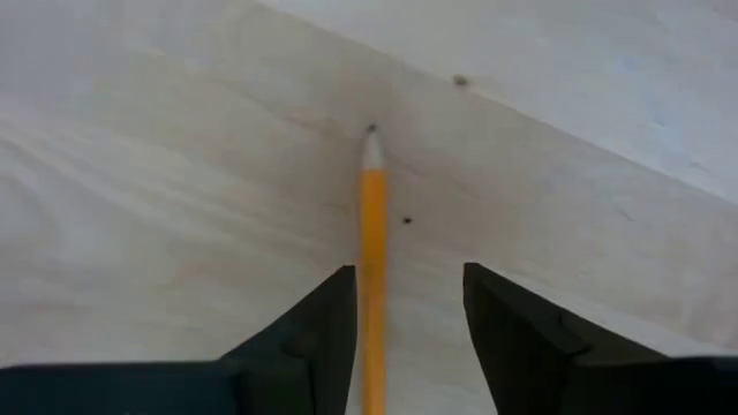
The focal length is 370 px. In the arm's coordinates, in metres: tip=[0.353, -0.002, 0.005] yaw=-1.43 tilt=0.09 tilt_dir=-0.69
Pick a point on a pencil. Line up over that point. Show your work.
Pencil: pixel (373, 263)
Spot straight below the gripper: (400, 258)
Gap right in the image ≈ -0.009 m
Gap up in the image ≈ -0.001 m
Image right, in the arm's axes = (cos(yaw), sin(yaw)) = (cos(-1.43), sin(-1.43)) = (0.140, -0.990)
Image up, in the arm's axes = (-sin(yaw), cos(yaw)) = (0.990, 0.140)
Move = gap right × image right + gap up × image up = -0.009 × (0.140, -0.990) + (-0.001) × (0.990, 0.140) = (-0.002, 0.009) m
Target = tip + move = (0.353, -0.002) + (-0.002, 0.009) = (0.351, 0.007) m
Length of the move = √((-0.002)² + 0.009²) = 0.009 m
Lined up before the move (within 0.02 m)? 0.009 < 0.02, so yes
